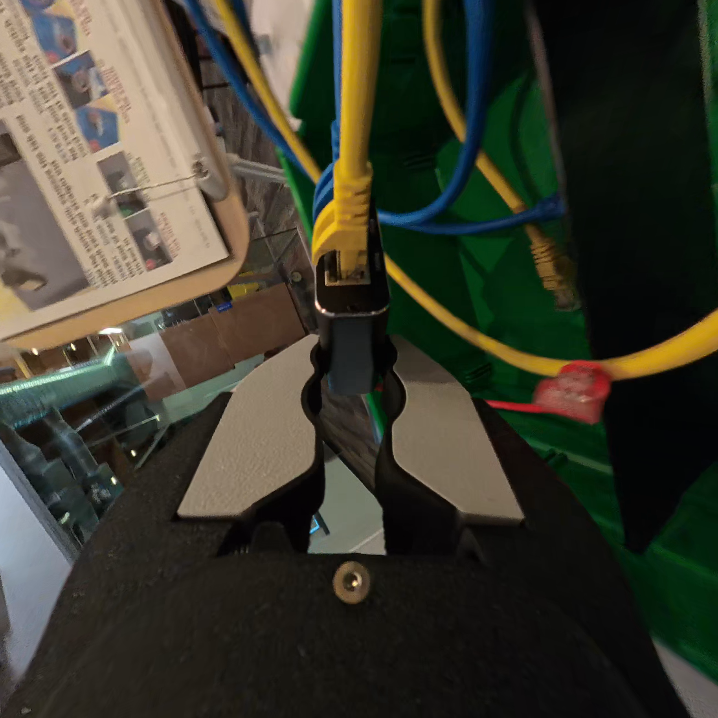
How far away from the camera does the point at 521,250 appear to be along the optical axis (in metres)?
0.188

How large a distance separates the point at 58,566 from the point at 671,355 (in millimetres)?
3243

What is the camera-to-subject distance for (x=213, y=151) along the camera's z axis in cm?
22.9

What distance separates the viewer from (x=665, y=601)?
0.309 feet

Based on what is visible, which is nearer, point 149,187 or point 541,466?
point 541,466

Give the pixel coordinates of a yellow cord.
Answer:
(357,105)

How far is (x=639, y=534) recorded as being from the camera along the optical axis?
0.104 metres

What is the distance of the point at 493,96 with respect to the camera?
0.554 ft

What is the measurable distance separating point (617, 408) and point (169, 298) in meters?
0.291

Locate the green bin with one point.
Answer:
(493, 151)

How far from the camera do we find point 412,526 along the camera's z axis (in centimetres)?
7.1

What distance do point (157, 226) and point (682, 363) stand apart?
0.301m

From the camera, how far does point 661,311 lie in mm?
103

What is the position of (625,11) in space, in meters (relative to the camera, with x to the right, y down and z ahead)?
(0.072, -0.093, 0.086)

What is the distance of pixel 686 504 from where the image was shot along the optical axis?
0.113 m

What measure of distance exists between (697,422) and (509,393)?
117 mm

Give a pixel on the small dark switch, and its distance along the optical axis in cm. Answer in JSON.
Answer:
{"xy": [351, 309], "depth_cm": 9.0}

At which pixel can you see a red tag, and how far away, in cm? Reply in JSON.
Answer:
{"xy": [571, 395], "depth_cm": 8.5}

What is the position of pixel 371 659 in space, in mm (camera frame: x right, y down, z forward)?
(2, 39, 42)

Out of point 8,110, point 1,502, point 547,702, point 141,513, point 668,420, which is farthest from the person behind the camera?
point 1,502

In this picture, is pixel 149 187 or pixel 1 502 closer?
pixel 149 187
